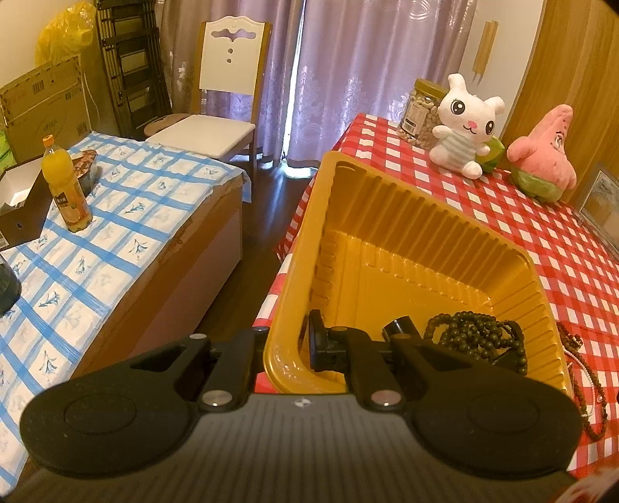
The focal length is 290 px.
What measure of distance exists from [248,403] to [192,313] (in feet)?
2.986

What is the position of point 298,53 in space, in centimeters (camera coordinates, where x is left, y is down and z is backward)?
(2.1, -100.0, -126.9)

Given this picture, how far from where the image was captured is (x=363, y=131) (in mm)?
543

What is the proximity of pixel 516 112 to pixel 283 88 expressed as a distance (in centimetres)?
122.5

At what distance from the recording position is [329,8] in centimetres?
106.9

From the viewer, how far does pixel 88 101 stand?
1.106m

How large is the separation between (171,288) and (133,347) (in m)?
0.192

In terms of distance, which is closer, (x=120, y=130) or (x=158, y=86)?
(x=120, y=130)

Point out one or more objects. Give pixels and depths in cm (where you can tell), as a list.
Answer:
- juice bottle (65, 185): 52.6 cm
- pink star plush (546, 154)
- blue checked table (96, 231): 61.3 cm
- dark green bead bracelet (476, 332)
- jar (419, 112): 49.9 cm
- yellow plastic tray (406, 216): 26.5 cm

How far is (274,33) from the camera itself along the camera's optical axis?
1194 millimetres

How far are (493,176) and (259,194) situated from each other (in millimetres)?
1238

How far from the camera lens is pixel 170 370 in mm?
65

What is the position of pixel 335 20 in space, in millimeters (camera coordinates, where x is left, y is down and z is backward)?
(-162, -1118, -1109)

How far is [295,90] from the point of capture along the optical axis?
4.640 feet

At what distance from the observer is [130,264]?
0.565 m

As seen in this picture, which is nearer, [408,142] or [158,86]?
[408,142]

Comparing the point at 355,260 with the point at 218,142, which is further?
the point at 218,142

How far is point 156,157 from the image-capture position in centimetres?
87.9
